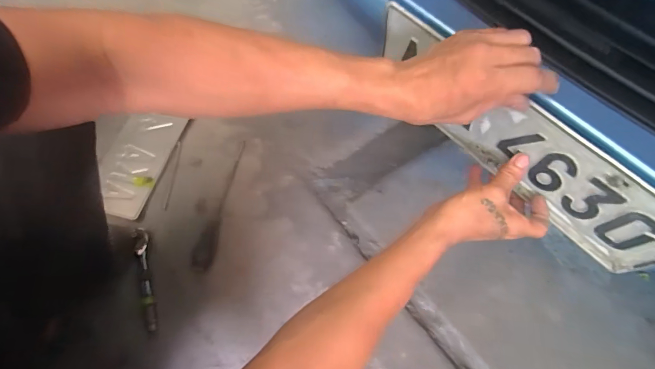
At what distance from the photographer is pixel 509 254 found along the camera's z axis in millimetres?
677

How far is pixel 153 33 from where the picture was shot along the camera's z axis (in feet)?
0.925

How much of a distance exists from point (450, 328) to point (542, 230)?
32.8 centimetres

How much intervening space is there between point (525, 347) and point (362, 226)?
371mm

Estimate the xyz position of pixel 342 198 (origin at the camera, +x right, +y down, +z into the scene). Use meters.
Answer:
(0.033, 0.030, 0.769)

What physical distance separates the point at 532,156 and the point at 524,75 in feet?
0.434

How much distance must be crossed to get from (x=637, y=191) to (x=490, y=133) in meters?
0.150

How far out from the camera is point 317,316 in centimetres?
34.2

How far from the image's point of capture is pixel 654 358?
2.000 feet

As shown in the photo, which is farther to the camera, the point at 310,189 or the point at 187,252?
the point at 310,189

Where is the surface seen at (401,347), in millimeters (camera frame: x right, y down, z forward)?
(132, 288, 620)

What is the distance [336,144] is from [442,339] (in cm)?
46.4

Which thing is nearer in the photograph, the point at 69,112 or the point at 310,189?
the point at 69,112

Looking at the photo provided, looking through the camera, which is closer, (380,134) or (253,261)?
(253,261)

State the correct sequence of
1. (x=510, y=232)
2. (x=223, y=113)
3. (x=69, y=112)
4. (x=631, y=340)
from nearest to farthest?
(x=69, y=112) < (x=223, y=113) < (x=510, y=232) < (x=631, y=340)

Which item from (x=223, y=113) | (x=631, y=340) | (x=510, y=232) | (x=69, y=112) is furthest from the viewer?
(x=631, y=340)

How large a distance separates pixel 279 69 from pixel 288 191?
463mm

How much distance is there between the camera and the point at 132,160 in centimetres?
75.6

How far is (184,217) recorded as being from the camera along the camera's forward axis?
704mm

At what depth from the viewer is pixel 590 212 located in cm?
37.0

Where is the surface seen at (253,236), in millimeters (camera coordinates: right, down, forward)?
(-144, 102, 697)

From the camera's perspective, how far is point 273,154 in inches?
31.48

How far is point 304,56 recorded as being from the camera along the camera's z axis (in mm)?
324
